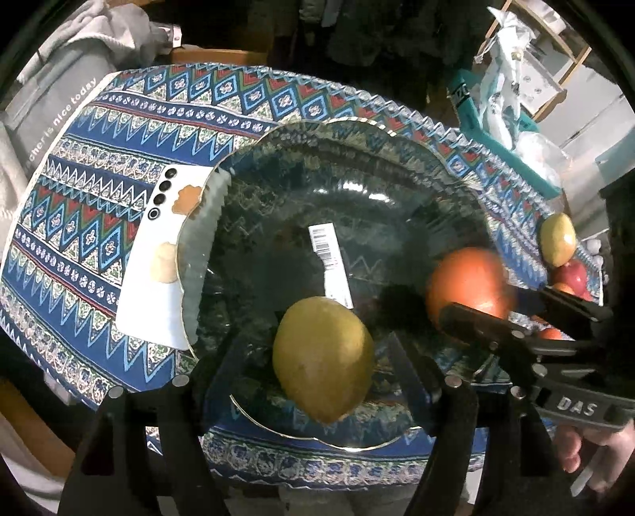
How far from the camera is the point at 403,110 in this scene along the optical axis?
9.36 inches

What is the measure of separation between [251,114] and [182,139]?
7.8cm

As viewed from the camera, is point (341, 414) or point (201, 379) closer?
point (201, 379)

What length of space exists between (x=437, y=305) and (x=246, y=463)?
6.67 inches

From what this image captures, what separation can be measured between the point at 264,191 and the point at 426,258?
0.157 metres

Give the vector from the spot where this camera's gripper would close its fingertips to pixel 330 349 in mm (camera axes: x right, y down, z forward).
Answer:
(7, 5, -15)

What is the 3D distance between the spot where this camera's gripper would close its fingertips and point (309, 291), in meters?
0.061

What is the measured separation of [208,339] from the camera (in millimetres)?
162

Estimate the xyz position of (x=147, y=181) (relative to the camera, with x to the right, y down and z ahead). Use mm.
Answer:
(-165, -85, 186)

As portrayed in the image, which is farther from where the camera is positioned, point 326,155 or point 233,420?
point 326,155

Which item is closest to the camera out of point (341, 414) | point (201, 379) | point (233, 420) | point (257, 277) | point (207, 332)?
point (201, 379)

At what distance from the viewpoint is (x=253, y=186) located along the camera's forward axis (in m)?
0.201

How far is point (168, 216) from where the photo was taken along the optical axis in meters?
0.176

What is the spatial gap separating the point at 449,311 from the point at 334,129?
16.6cm

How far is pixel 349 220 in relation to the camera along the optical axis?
21.1cm

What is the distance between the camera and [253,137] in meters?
0.215

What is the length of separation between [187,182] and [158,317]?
119 mm

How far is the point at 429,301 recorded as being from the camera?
136mm

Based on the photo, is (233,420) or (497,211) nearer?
(233,420)

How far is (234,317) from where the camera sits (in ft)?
0.573

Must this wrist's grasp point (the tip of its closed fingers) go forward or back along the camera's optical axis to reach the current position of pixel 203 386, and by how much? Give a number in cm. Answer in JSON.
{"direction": "back", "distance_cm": 6.1}

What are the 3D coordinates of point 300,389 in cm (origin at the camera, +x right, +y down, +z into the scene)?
(-0.8, 6.2, 11.4)

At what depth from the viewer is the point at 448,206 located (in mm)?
186

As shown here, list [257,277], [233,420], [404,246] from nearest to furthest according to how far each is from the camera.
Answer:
1. [233,420]
2. [257,277]
3. [404,246]

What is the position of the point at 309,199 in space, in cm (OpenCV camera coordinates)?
(-0.6, -6.1, 21.0)

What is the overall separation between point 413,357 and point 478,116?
0.480 meters

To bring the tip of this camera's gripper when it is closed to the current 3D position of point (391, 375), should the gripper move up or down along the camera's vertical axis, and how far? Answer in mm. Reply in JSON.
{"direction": "down", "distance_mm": 54}
